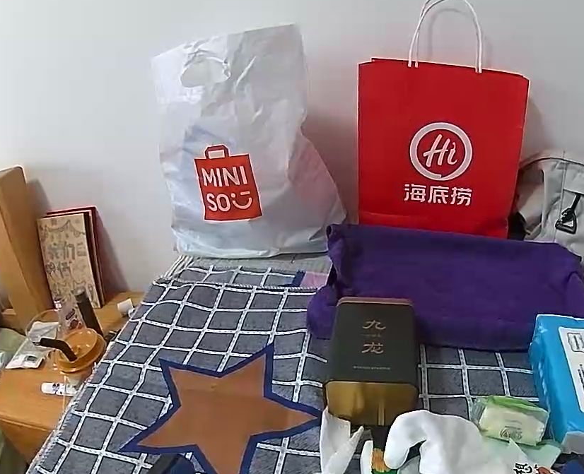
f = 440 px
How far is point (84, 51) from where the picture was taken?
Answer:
Approx. 28.5 in
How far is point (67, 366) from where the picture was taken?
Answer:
Approx. 21.1 in
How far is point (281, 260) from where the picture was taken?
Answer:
Approx. 24.7 in
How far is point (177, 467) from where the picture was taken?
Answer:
Approx. 3.7 in
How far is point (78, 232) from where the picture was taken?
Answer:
Approx. 33.6 in
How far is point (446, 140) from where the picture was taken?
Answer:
Approx. 22.0 in
